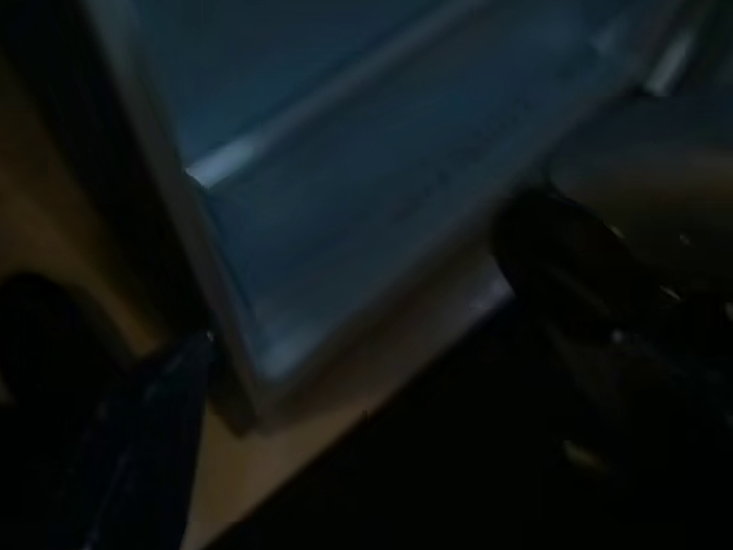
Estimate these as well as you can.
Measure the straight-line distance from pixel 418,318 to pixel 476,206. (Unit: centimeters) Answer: 12.5 cm
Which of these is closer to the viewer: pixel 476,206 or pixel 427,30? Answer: pixel 427,30
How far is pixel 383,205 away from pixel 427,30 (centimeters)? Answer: 16.7 cm
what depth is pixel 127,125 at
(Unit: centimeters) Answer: 25.4 cm
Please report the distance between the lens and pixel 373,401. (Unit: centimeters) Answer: 62.9 cm
